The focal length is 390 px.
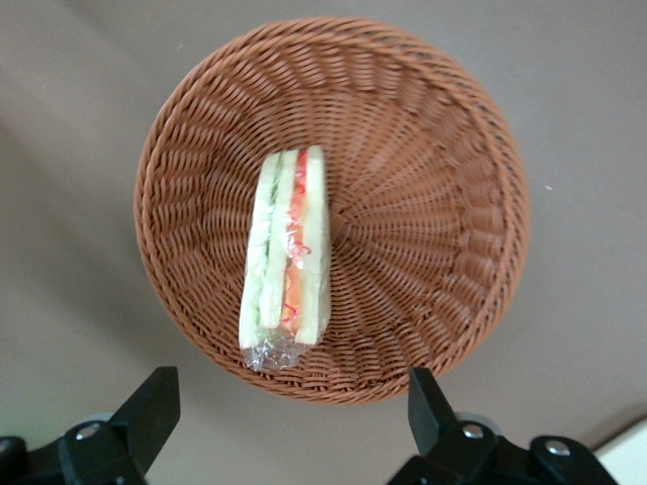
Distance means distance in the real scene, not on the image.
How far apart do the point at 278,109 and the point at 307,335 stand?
18.0 cm

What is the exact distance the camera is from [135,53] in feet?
1.05

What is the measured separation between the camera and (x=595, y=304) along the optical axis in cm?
33.7

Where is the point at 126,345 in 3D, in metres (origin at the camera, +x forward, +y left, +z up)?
(0.407, 0.208, -0.102)

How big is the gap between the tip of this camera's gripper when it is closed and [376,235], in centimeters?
18.3

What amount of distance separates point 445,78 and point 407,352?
0.694 feet

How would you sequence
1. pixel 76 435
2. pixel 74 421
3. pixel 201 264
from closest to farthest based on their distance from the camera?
pixel 76 435
pixel 201 264
pixel 74 421

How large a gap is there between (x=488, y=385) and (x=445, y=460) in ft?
1.04

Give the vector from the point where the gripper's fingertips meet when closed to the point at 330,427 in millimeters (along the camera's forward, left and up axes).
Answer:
(245, -16, -136)

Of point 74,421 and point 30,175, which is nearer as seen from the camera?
point 30,175

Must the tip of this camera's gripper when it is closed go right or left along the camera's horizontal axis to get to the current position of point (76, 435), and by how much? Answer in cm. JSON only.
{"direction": "left", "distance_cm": 5.3}

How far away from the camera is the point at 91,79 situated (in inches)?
12.99

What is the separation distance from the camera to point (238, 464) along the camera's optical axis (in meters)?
0.44

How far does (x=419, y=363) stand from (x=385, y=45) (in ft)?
0.77

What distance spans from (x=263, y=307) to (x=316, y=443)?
249mm

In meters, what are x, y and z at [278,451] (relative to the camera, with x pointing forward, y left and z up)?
(0.426, 0.052, -0.222)

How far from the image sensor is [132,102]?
1.088 ft

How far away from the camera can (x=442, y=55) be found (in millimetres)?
246

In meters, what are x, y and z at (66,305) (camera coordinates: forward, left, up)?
(0.401, 0.268, -0.060)

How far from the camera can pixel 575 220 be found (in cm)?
31.8

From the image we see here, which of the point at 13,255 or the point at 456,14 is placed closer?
the point at 456,14

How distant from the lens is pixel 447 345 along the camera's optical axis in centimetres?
30.8

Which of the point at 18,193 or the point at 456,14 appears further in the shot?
the point at 18,193

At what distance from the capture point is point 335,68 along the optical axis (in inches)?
11.00

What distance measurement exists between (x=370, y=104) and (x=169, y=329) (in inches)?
11.38

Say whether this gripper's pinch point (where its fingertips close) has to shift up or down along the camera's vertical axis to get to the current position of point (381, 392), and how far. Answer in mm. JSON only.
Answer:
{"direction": "down", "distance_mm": 67}

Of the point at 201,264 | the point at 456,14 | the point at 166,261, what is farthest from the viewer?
the point at 201,264
